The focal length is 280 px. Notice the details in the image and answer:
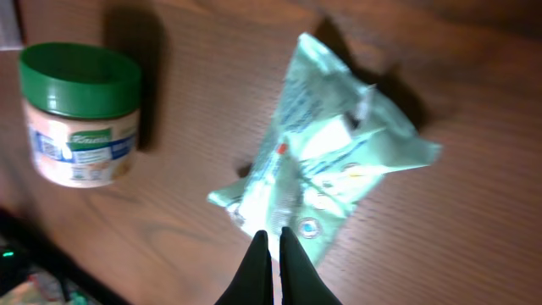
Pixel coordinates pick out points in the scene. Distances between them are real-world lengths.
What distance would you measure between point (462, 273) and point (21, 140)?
0.460 meters

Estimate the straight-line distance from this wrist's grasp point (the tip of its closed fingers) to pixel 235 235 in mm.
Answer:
138

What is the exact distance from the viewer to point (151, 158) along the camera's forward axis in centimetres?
23.6

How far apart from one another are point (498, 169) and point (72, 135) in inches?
9.14

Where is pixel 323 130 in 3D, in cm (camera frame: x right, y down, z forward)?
(2.5, -1.0, 12.6)

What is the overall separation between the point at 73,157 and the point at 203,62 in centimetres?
10.4

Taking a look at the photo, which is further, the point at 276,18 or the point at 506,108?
the point at 276,18

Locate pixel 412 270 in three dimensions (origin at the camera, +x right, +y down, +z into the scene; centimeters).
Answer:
(8.8, 7.2, 16.5)

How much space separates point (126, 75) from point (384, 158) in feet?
0.537

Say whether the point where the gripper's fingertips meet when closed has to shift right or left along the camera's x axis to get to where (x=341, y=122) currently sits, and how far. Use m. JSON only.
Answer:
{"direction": "right", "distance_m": 0.033}

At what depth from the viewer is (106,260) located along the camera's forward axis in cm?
35.9

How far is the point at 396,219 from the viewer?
158mm

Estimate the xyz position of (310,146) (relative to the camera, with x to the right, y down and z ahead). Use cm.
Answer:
(2.0, -0.2, 13.2)

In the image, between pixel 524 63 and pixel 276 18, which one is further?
pixel 276 18

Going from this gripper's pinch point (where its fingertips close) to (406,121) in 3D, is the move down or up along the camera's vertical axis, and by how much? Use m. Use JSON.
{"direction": "up", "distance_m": 0.048}

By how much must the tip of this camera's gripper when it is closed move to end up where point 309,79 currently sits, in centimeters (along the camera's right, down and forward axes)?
(2.0, -6.9, 3.7)

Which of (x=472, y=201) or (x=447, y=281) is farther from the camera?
(x=447, y=281)

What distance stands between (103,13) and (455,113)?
0.768 feet

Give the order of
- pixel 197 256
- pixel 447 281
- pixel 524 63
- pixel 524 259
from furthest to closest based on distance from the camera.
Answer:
pixel 197 256, pixel 447 281, pixel 524 259, pixel 524 63

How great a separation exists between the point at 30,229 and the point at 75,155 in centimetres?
39.7

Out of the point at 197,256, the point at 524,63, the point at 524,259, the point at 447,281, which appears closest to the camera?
the point at 524,63

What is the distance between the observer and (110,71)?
0.176 meters

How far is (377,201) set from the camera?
0.159m

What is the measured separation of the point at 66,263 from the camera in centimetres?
41.5

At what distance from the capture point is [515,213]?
0.130 m

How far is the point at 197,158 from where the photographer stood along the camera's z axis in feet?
0.692

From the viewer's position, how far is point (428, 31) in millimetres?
119
